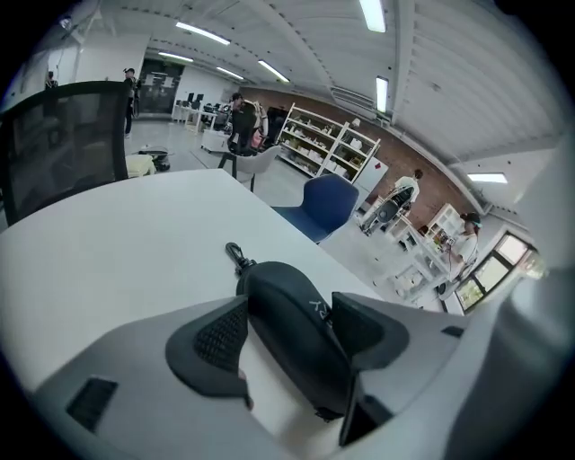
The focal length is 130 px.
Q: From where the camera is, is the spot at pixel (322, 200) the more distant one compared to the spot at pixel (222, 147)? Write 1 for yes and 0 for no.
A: 0
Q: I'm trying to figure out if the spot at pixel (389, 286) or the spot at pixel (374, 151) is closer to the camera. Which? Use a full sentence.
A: Of the spot at pixel (389, 286) and the spot at pixel (374, 151), nearest the camera position is the spot at pixel (389, 286).
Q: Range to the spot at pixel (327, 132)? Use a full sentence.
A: Relative to the camera, the spot at pixel (327, 132) sits at a depth of 3.42m.
